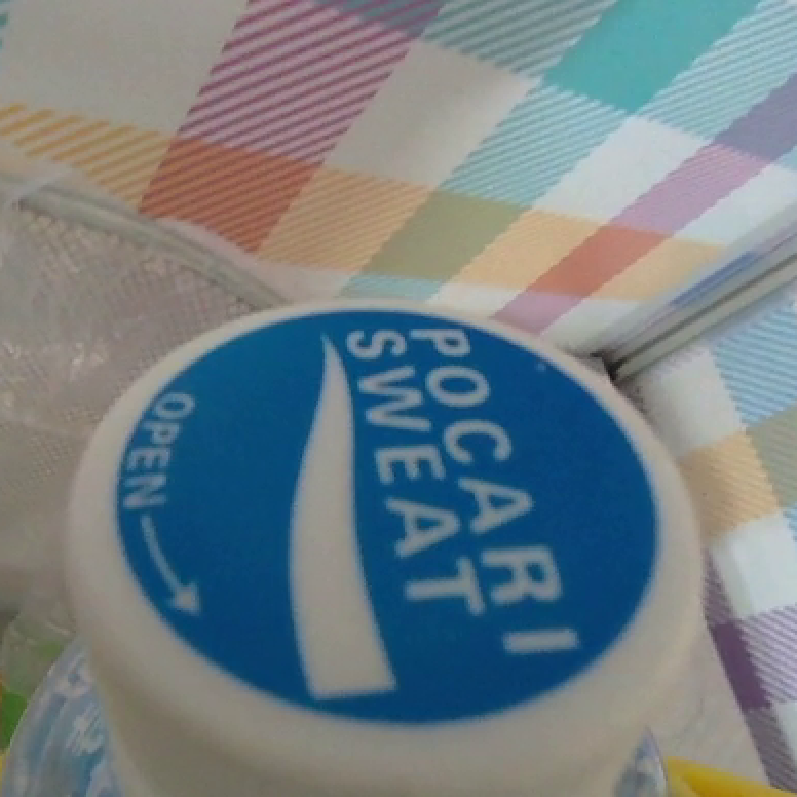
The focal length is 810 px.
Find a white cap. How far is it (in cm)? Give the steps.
Pixel: (387, 545)
Edge pixels: (102, 700), (698, 541)
Size in the image = √((698 - 102)² + (700 - 541)²) = 617 px
True size ≈ 4.1 cm
Distance = focal length · true size / size in the image = 810 · 4.1 / 617 = 5.4 cm
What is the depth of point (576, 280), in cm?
67.5
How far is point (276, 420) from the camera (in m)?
0.061
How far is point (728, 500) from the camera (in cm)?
81.5
